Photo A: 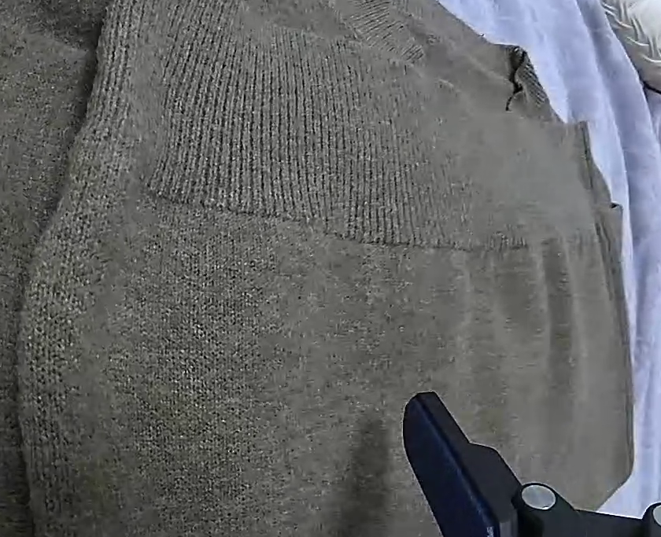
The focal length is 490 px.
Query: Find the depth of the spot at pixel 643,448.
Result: About 40.9 centimeters.
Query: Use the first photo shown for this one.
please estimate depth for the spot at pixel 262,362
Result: About 11.4 centimeters.
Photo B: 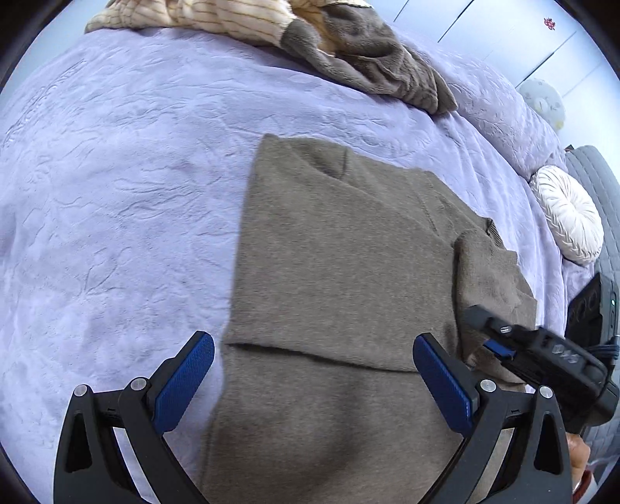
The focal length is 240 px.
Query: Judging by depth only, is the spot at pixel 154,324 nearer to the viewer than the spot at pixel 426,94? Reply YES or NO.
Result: YES.
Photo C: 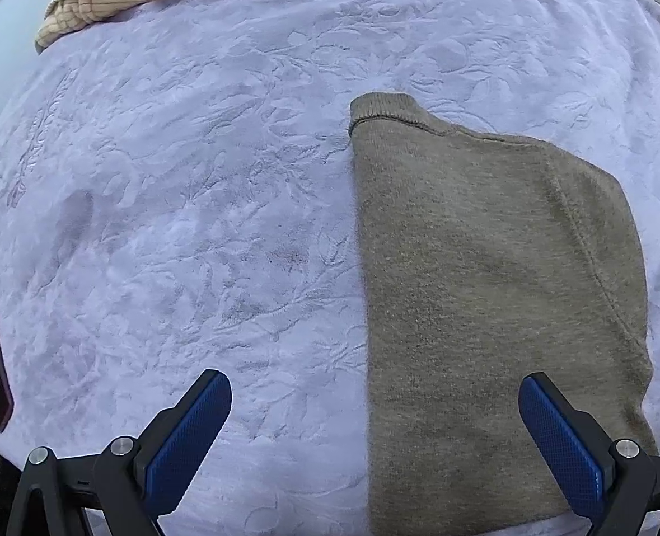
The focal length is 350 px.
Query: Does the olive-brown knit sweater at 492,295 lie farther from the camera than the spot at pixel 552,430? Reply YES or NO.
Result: YES.
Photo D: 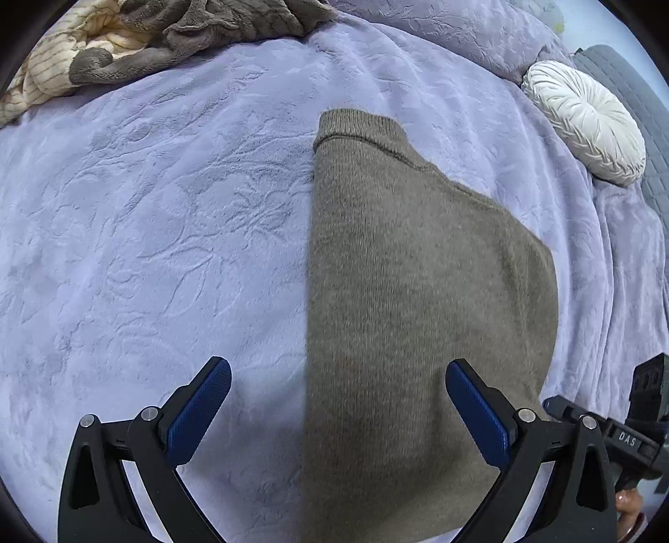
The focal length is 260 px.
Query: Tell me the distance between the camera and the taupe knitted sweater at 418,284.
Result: About 12.9 centimeters.
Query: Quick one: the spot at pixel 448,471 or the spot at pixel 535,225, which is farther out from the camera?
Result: The spot at pixel 535,225.
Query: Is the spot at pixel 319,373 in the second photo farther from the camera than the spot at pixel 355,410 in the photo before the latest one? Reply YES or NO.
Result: NO.
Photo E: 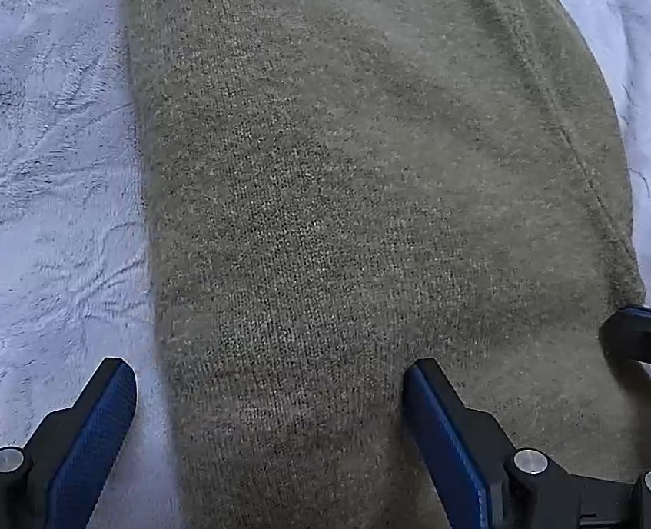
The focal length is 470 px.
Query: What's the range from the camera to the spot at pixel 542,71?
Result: About 17.6 centimeters.
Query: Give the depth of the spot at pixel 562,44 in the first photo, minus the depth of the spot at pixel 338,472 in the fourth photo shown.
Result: 29.3 centimeters.
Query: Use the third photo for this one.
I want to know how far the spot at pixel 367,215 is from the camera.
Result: About 21.3 centimeters.
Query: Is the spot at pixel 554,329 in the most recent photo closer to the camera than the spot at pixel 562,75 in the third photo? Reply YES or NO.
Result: YES.
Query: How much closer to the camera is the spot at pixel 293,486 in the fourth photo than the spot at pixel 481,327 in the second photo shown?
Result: 3.4 centimeters.
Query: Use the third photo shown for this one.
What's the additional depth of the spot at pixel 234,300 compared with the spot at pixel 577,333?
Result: About 7.0 centimeters.
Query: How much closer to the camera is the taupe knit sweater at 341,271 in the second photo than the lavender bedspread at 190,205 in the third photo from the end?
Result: 10.9 centimeters.
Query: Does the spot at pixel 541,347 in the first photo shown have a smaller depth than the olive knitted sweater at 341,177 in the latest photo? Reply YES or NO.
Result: NO.
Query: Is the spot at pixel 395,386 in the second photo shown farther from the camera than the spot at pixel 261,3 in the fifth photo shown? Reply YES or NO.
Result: YES.
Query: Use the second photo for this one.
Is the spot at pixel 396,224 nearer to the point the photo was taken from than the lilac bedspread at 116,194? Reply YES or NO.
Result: NO.
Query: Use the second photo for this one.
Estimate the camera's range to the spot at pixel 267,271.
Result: About 14.9 centimeters.
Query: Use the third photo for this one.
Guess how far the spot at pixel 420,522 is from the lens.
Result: About 15.1 centimeters.
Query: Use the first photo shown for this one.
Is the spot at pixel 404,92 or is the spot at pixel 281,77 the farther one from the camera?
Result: The spot at pixel 404,92.
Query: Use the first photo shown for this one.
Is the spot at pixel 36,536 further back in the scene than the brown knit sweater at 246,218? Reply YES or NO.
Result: NO.
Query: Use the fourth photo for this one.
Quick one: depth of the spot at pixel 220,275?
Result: About 14.3 centimeters.
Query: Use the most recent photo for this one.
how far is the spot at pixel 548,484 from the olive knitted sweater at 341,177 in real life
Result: About 8.4 centimeters.
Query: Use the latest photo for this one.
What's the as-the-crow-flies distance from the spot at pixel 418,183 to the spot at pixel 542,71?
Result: About 10.1 centimeters.
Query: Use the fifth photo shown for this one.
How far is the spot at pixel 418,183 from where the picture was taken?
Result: About 13.0 centimeters.
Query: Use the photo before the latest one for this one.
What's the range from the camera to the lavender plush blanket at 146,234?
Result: About 13.6 centimeters.
